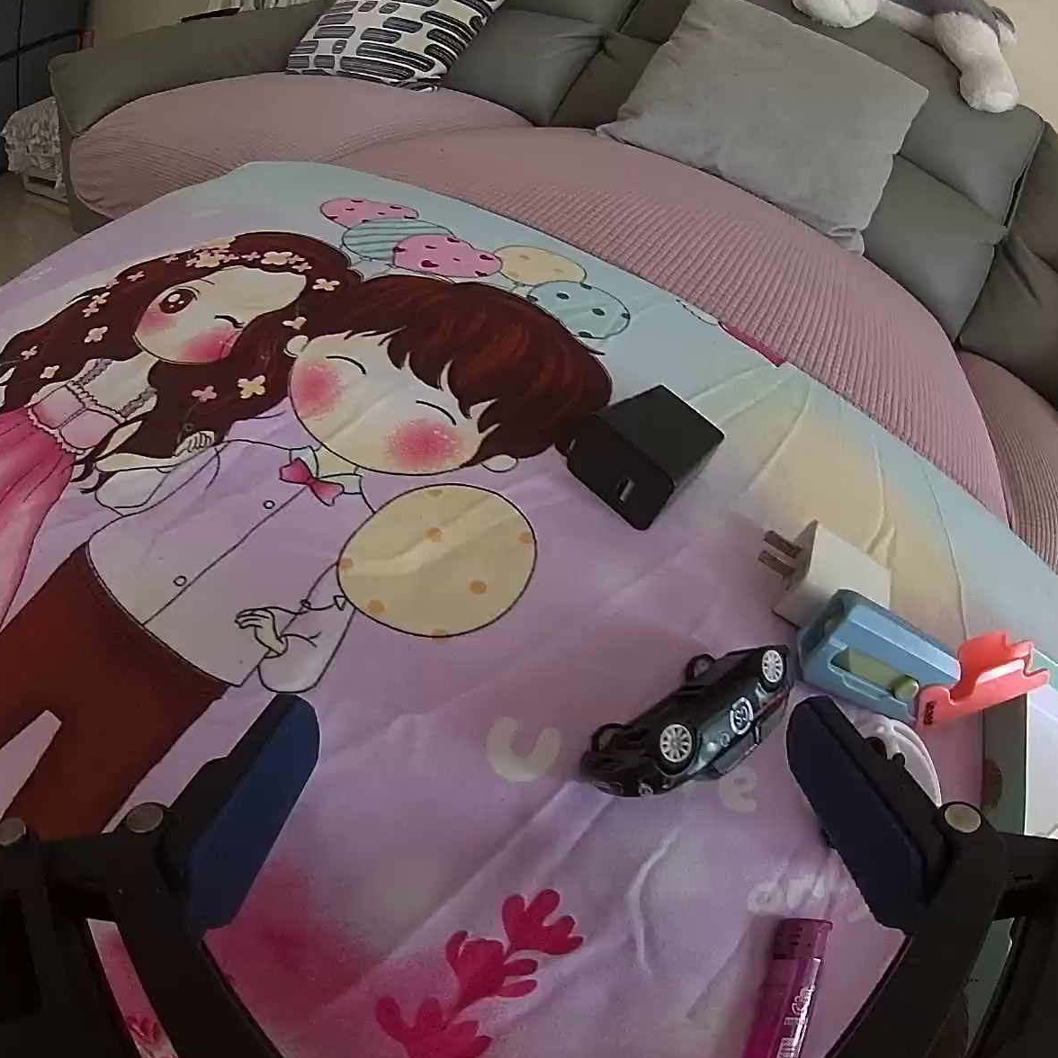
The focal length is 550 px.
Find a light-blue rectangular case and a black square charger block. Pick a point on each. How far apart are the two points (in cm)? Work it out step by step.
Light-blue rectangular case: at (873, 667), depth ≈ 17.3 cm
Black square charger block: at (643, 455), depth ≈ 19.0 cm
Difference across the image ≈ 11.4 cm
Depth difference = 19.0 - 17.3 = 1.7 cm
Distance = √(difference across the image² + depth difference²) = √(11.4² + 1.7²) = 11.5 cm
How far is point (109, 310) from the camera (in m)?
0.201
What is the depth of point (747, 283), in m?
0.397
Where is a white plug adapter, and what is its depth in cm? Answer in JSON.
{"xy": [823, 577], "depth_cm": 18.7}
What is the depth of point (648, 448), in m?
0.192
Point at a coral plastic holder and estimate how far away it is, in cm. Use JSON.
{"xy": [990, 685], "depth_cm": 16.5}
